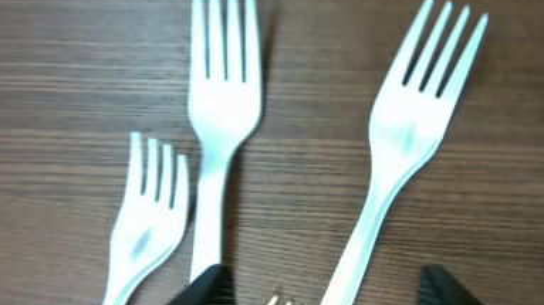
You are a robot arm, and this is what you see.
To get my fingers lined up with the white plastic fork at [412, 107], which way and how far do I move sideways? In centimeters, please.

3.1 centimeters right

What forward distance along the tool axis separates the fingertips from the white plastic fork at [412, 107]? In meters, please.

0.084 meters

